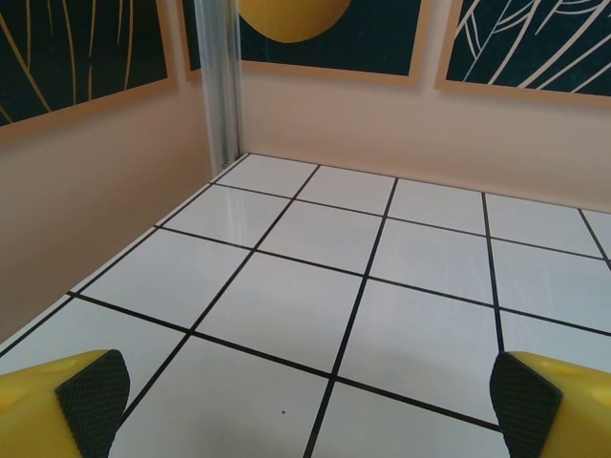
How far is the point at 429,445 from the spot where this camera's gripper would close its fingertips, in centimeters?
14.3

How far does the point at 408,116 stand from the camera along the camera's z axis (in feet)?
1.490

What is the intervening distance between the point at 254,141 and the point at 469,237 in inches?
12.55

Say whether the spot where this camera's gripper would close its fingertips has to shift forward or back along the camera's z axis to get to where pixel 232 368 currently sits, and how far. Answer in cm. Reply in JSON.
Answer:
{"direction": "forward", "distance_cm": 13.8}

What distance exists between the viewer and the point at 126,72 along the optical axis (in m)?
0.360

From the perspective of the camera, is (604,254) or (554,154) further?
(554,154)

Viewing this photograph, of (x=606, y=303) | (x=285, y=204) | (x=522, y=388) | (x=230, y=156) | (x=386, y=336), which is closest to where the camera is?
(x=522, y=388)

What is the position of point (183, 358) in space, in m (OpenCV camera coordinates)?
(-0.076, 0.080, 0.237)

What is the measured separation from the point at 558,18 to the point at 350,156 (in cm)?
25.4

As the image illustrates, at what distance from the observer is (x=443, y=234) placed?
363 mm

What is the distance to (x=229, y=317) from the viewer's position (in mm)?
268

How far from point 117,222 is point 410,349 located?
0.294 m

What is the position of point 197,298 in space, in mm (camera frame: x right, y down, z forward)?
(-80, 50, 284)

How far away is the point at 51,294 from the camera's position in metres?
0.312

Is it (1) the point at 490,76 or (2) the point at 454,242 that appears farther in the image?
(1) the point at 490,76

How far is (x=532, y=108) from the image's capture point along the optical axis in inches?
16.05

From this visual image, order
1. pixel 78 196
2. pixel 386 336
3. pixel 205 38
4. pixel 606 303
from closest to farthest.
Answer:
1. pixel 386 336
2. pixel 606 303
3. pixel 78 196
4. pixel 205 38

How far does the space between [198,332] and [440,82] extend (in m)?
0.370

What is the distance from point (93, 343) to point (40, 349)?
3.1cm

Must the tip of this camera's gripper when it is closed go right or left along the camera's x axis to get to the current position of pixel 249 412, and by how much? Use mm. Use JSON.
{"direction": "left", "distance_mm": 31}

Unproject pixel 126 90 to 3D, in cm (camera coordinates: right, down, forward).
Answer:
(-17.2, -13.7, 36.3)

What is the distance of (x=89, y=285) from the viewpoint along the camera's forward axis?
0.292 m

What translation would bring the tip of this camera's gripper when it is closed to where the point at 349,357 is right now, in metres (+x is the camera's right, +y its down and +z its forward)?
(0.028, 0.046, 0.147)

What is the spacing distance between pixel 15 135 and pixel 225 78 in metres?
0.264

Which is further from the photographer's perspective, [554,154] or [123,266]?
[554,154]

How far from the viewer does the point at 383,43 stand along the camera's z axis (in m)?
0.426

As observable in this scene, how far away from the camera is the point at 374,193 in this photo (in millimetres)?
431
